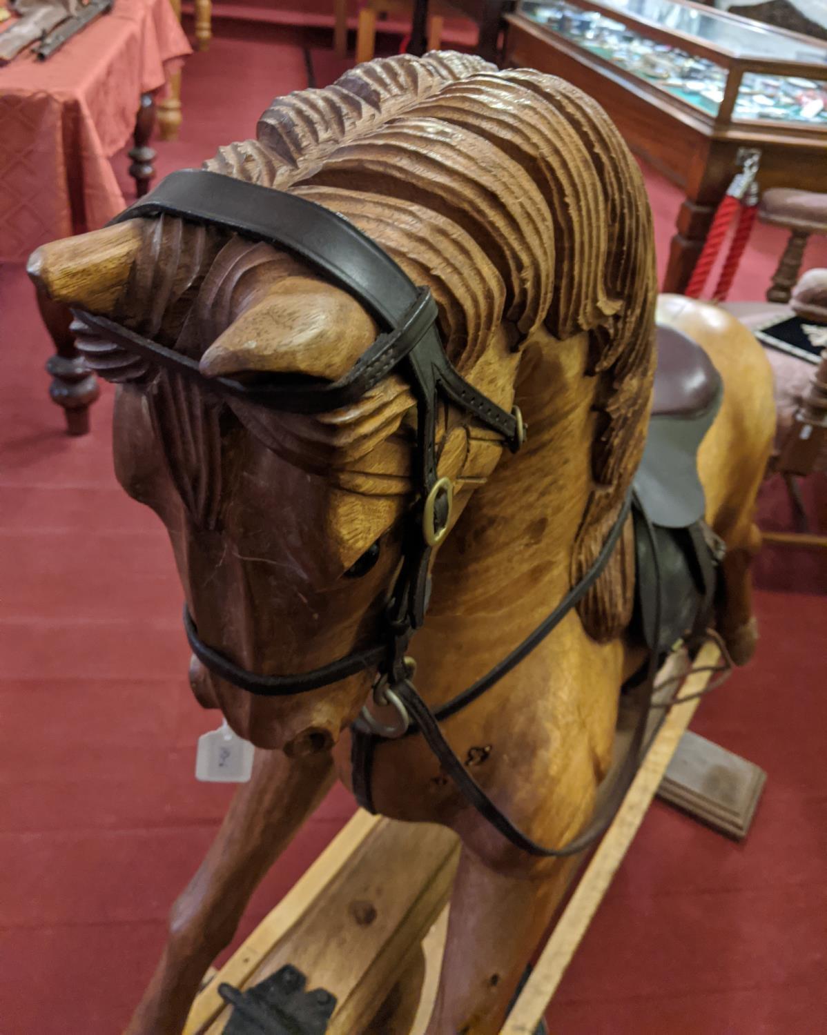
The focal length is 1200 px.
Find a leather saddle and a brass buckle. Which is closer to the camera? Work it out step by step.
Leather saddle: pixel (676, 497), depth ≈ 103.0 cm
Brass buckle: pixel (431, 513), depth ≈ 58.7 cm
Compare the depths: 58.7 < 103.0
Answer: brass buckle
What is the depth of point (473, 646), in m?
0.805
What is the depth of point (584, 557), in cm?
84.1
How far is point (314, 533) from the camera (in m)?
0.550
